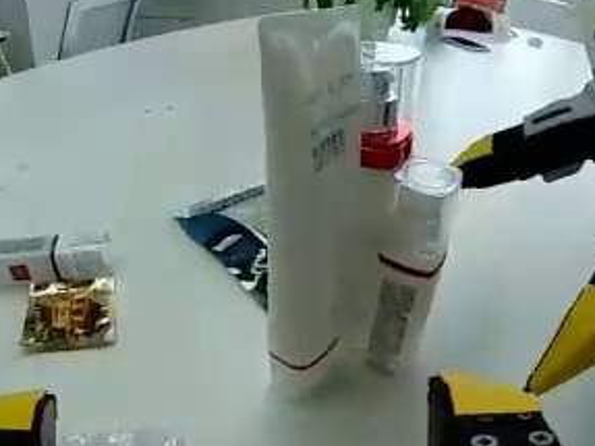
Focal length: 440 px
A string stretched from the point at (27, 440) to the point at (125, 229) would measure 290 mm.
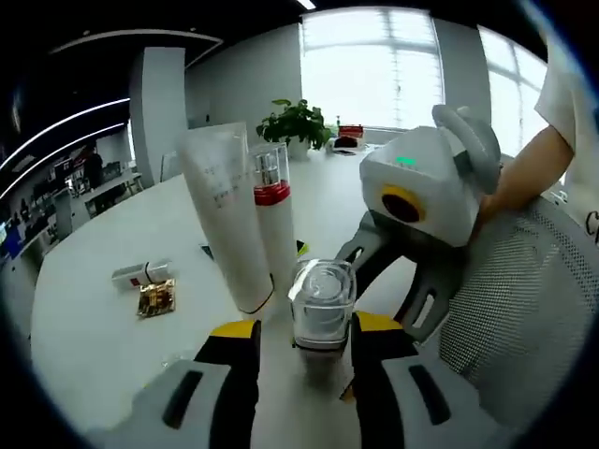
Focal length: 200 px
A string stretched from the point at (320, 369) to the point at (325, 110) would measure 2489 mm.
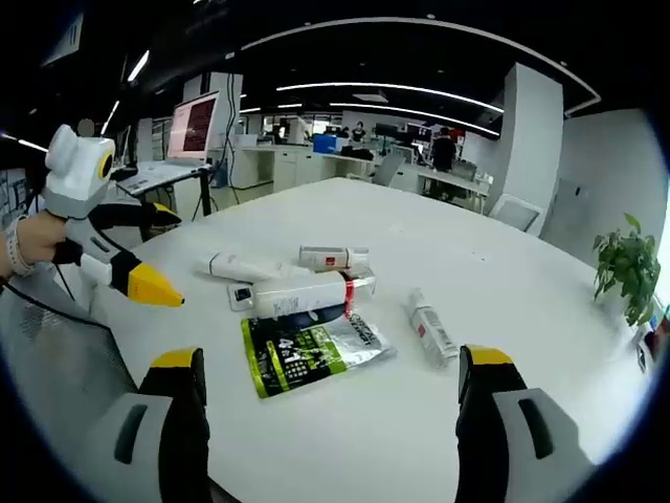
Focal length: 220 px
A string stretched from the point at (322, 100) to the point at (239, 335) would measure 5822 mm.
